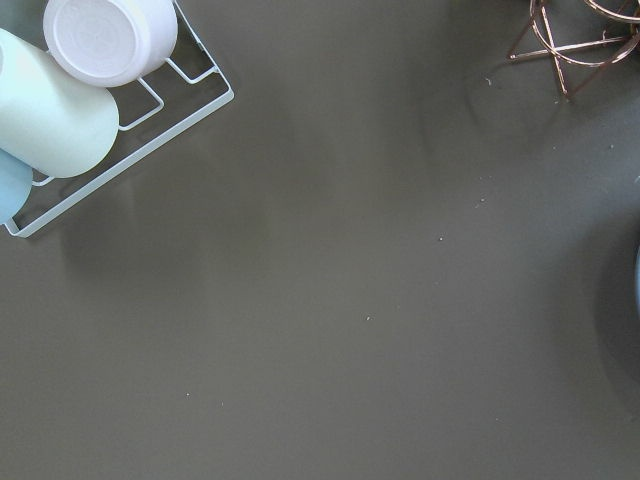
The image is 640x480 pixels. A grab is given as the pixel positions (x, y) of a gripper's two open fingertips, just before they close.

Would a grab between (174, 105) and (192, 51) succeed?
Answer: Yes

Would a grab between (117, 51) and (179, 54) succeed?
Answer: No

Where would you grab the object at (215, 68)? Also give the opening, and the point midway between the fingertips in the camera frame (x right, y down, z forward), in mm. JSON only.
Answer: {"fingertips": [[196, 62], [219, 49]], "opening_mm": 24, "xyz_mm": [-101, -167, 417]}

